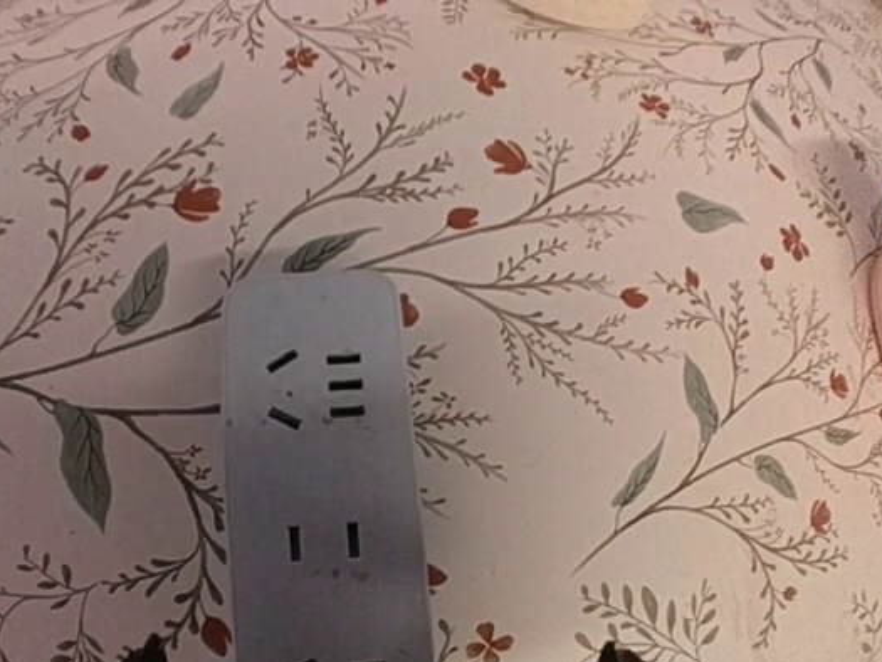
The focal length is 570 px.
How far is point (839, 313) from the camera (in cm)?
18.0
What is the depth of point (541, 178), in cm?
18.3
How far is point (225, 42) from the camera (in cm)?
19.3
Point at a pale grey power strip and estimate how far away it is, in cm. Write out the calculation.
Position in the image: (336, 651)
Edges: (230, 550), (421, 536)
Apparent span = √((421 - 230)² + (550 - 536)²) = 192 px
Actual span ≈ 4.2 cm
Depth = focal length × actual span / apparent span = 570 × 4.2 / 192 = 12.5 cm
